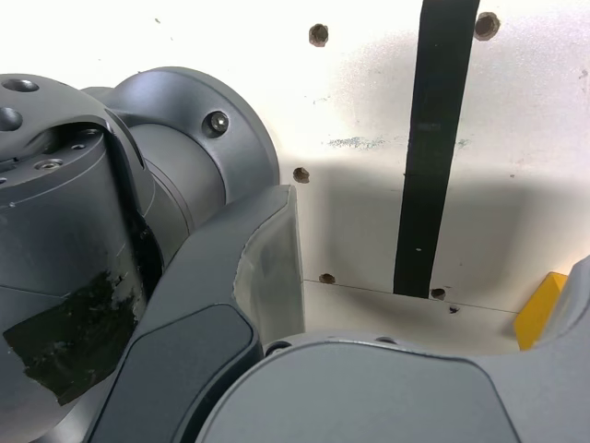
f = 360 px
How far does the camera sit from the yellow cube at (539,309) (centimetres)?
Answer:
17.9 cm.
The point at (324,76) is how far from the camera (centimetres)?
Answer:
15.9 cm.
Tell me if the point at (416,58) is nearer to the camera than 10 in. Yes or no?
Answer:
Yes.
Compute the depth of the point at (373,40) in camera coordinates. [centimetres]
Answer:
14.6 cm.
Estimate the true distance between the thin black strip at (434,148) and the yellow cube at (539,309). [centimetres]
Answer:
9.9 cm.
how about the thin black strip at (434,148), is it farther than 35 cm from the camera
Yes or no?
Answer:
No.
